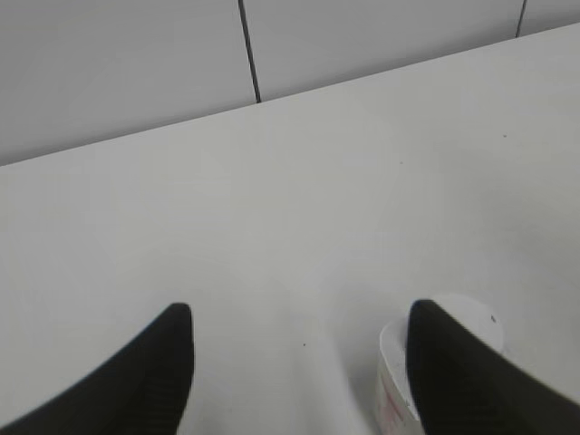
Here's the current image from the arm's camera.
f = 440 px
Let me know the depth of the point at 236,158. Round it. Don't use digits.
Answer:
Fifty-two centimetres.
what is the distance from camera to the point at 140,78 minus the distance to the bottle at 391,391
Round it. Don't use digits.
Answer:
Thirty-three centimetres.
Is the point at 327,256 more distant from the camera than 20 centimetres? Reply YES or NO.
Answer:
YES.
Is the point at 250,59 less than 41 centimetres away from where the picture was taken? Reply YES or NO.
Answer:
NO.
distance from camera to the point at 563,65? Round it. Don't use digits.
Answer:
Fifty-seven centimetres.
Please report the distance between the lens and the point at 276,318. Round it. Don't use digits.
Answer:
Thirty-five centimetres.
Using depth, how far is the point at 327,256 from the point at 250,59? Round it. Don't use digits.
Answer:
Thirty-one centimetres.
